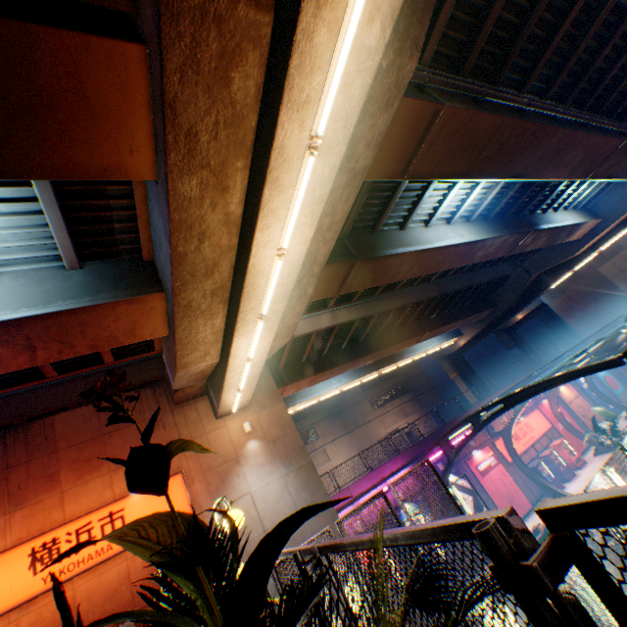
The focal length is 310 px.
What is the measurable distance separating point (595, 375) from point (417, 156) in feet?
119

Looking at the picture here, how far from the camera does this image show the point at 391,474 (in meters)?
19.6

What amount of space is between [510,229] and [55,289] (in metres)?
21.1

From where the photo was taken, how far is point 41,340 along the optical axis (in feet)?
25.5

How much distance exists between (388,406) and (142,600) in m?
40.6

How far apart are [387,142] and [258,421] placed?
41.0 feet

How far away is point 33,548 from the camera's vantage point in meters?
10.0

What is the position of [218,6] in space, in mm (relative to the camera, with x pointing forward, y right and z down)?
(3875, -1169, -3796)

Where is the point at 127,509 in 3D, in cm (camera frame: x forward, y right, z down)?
(1130, -669, 708)

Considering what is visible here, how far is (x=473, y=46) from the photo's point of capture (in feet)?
28.2

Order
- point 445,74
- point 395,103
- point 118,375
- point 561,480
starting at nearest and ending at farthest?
point 118,375 < point 395,103 < point 445,74 < point 561,480

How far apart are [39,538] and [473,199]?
73.0 ft

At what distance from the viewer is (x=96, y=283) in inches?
316

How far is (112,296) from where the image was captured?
26.1ft

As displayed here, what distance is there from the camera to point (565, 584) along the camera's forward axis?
3.69 ft

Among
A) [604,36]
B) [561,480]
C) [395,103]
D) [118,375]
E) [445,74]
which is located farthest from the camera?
[561,480]

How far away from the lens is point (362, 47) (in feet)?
14.6

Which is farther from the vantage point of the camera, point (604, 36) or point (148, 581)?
point (604, 36)

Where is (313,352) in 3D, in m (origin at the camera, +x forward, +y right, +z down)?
(22.44, 0.04, 2.77)

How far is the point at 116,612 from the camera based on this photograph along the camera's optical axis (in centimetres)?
115

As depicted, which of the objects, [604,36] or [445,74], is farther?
[604,36]

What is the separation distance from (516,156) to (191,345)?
13223 millimetres

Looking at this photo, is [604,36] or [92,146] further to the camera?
[604,36]
